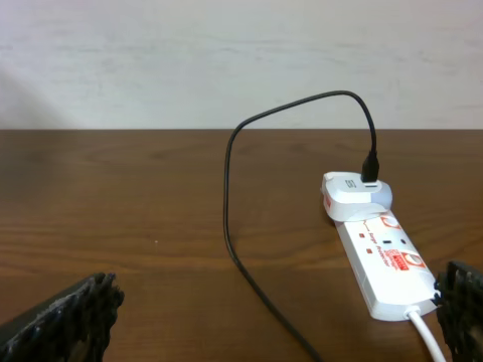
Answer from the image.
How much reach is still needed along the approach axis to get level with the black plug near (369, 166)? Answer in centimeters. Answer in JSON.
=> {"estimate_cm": 24.8}
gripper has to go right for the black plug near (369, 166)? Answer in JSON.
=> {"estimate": true}
